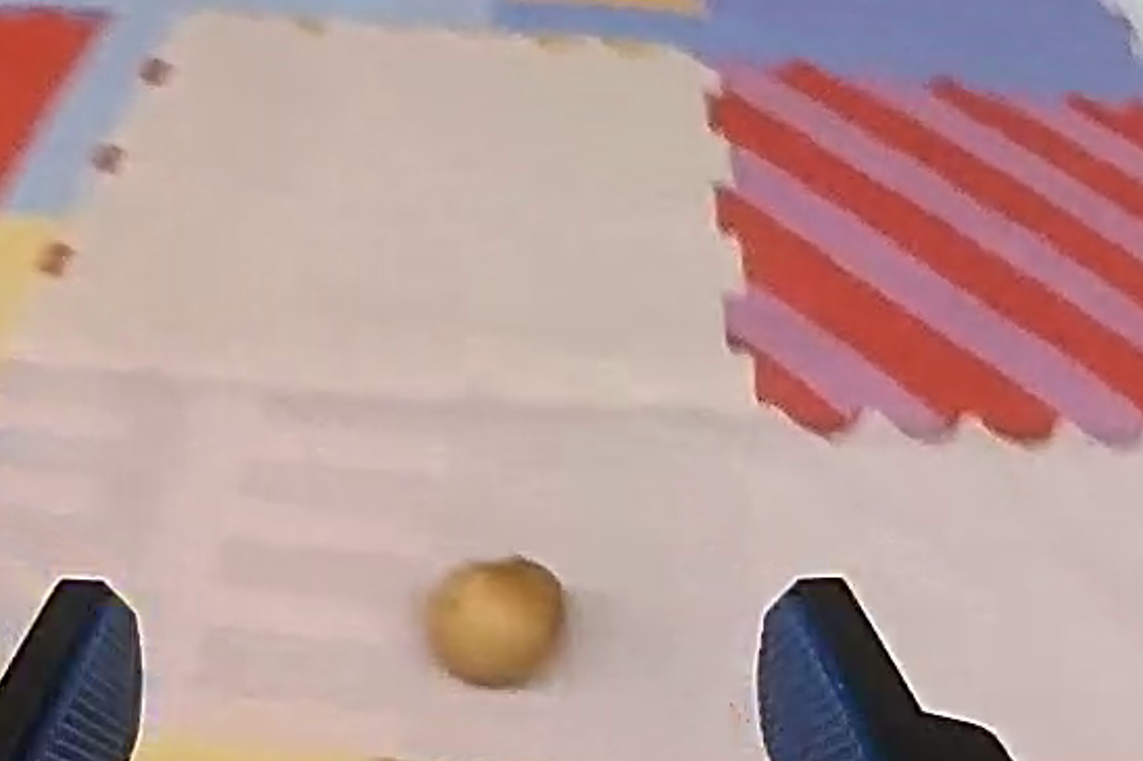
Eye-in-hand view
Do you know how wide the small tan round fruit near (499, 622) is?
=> 3 cm
